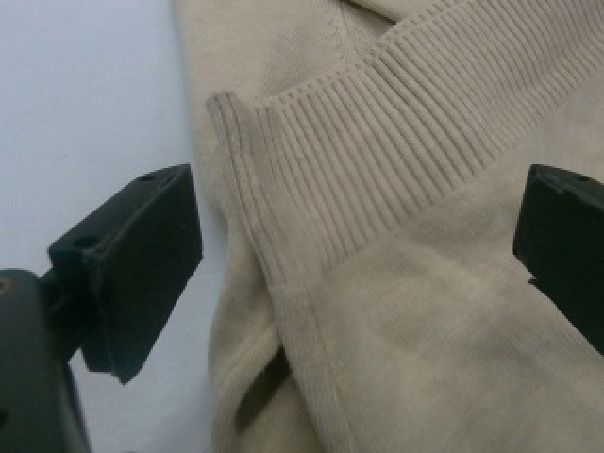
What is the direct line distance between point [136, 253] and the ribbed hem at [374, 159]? Roughly 0.096 meters.
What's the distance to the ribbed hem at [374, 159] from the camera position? Looks like 0.151 meters.
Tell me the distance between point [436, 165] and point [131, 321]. About 0.115 meters.
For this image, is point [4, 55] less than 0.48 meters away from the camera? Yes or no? yes
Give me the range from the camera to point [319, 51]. Estimated at 0.174 meters.
